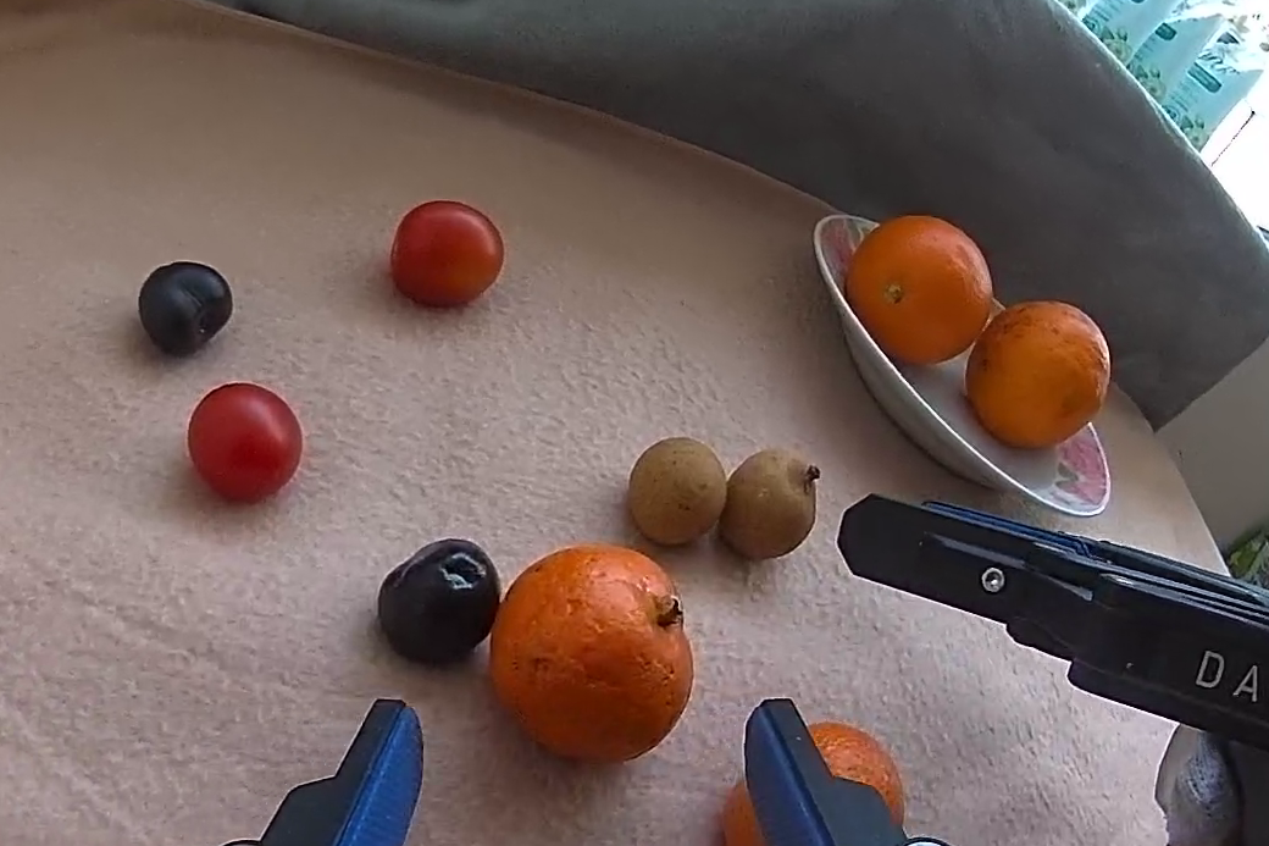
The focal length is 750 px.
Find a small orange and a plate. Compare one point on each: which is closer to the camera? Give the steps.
Small orange: at (588, 639), depth ≈ 12.3 cm
Plate: at (1063, 479), depth ≈ 28.7 cm
Depths: 12.3 < 28.7
Closer: small orange
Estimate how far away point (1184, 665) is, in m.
0.090
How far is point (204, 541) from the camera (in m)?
0.137
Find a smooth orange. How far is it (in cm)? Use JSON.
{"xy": [920, 281], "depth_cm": 26.3}
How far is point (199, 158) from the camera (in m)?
0.204
